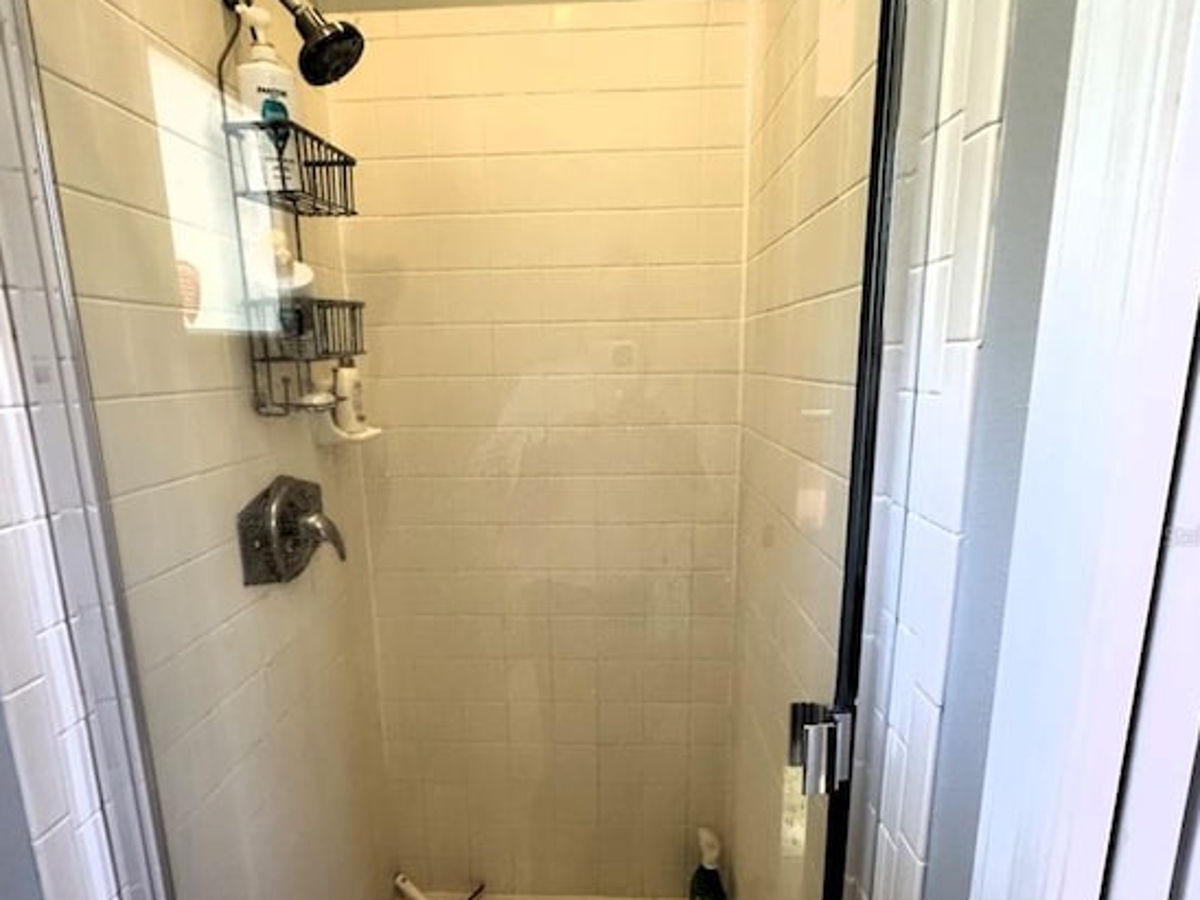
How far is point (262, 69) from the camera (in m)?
1.141
